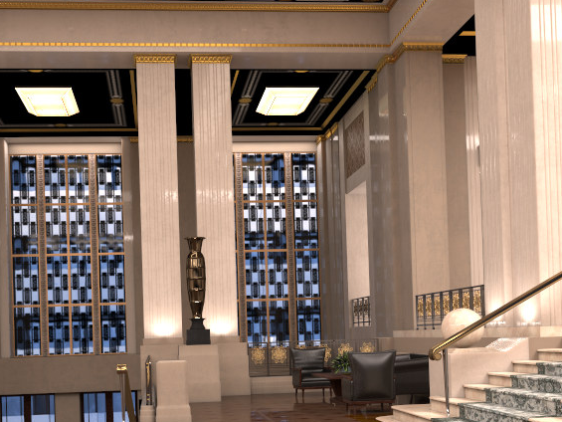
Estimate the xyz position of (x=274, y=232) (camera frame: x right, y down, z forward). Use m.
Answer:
(-0.19, 0.59, 23.99)

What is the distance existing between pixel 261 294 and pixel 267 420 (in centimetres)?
1277

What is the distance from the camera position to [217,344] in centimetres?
1449

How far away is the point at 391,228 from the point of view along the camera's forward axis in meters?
16.9

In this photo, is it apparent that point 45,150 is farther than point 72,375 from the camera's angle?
Yes

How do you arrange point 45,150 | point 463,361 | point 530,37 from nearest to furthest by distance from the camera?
point 463,361
point 530,37
point 45,150

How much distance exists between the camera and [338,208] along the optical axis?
73.5 ft

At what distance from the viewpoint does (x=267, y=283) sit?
23745mm

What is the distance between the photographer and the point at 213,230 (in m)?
16.4

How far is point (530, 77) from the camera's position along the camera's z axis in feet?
35.2

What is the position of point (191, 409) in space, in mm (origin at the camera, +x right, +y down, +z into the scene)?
(-1345, 2973, 12906)

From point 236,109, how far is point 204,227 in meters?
5.83

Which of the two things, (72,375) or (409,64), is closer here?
(409,64)

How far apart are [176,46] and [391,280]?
5943mm

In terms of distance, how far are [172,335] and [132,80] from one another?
18.9ft

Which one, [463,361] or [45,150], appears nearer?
[463,361]

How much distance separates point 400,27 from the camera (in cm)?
1646

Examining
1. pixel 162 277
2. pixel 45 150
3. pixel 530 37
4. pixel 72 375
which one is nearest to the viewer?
pixel 530 37

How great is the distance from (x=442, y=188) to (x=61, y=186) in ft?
36.9

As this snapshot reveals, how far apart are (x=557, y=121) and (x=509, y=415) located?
4128 mm

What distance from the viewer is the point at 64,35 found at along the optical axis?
53.5ft

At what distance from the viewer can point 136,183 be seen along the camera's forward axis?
2304 cm

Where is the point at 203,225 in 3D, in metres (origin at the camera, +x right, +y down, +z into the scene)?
(-1.45, 0.27, 16.36)
